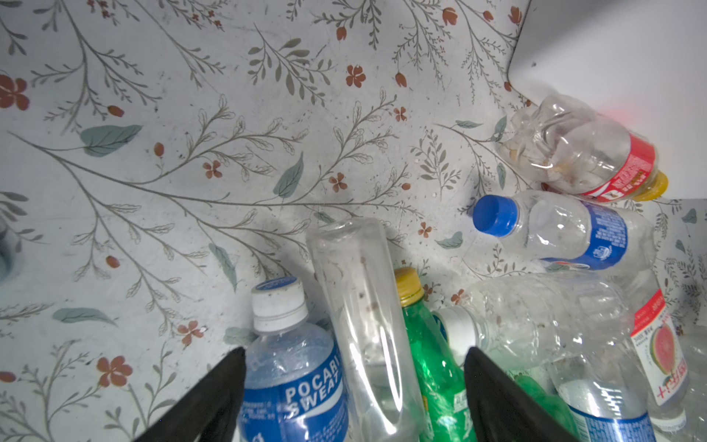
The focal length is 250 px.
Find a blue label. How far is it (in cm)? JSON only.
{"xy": [605, 252], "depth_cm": 19.6}
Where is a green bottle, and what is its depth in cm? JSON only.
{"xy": [440, 375], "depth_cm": 15.1}
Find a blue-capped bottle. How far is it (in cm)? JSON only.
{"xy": [295, 407], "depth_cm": 12.5}
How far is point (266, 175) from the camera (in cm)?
17.9
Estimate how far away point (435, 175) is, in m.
0.215
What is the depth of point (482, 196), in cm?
22.9
